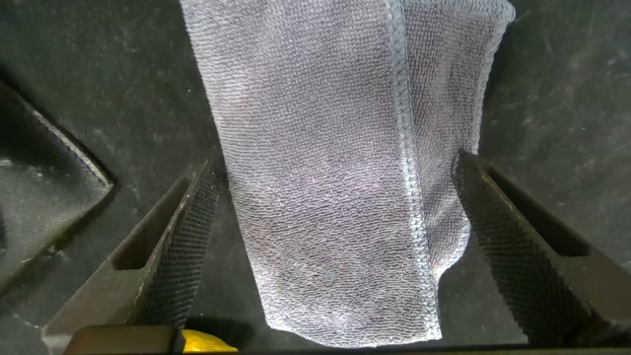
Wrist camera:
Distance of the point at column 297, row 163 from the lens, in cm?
Looks like 11.6 cm.

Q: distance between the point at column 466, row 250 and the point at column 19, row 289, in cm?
Close to 22.0 cm.

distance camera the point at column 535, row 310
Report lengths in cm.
Close to 7.7 cm.

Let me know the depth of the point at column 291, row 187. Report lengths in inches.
Approximately 4.7 in.

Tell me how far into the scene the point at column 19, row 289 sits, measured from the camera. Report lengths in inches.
5.8 in from the camera.

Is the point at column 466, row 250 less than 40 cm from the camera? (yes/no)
Yes.

